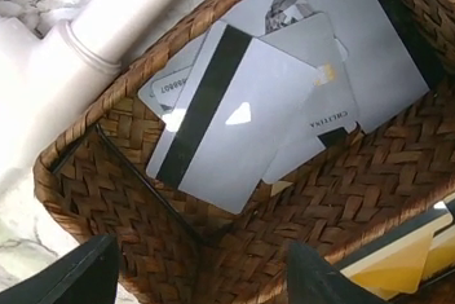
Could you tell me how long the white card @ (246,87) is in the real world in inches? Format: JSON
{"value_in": 3.3}
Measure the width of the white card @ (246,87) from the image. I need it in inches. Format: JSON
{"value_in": 2.0}
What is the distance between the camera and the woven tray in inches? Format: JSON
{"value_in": 10.0}
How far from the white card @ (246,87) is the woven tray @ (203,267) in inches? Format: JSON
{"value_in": 3.6}
